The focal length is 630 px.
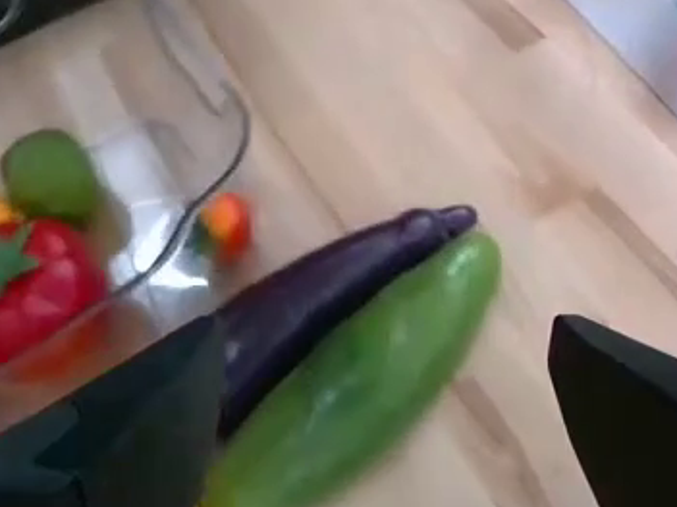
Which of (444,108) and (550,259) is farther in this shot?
(444,108)

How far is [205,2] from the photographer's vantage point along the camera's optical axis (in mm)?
411

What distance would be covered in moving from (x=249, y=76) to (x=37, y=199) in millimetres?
143

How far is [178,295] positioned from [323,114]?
0.424 feet

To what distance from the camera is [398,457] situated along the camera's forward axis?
0.26 m

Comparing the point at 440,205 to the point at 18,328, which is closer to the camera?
the point at 18,328

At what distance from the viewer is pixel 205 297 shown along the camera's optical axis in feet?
1.01

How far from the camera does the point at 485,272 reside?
268mm

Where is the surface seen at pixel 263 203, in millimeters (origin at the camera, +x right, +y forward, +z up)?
(-39, 331, 27)

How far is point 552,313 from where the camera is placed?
0.28 metres

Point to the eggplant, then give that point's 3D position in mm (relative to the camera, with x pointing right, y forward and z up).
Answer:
(330, 293), at (-3, 268, -17)

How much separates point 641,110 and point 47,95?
34.8cm

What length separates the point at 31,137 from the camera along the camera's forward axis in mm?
311

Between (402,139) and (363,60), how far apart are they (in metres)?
0.06

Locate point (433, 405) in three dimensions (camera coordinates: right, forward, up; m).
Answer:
(0.041, 0.271, -0.065)

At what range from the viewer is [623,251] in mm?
294

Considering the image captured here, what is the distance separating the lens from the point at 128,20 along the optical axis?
412 mm
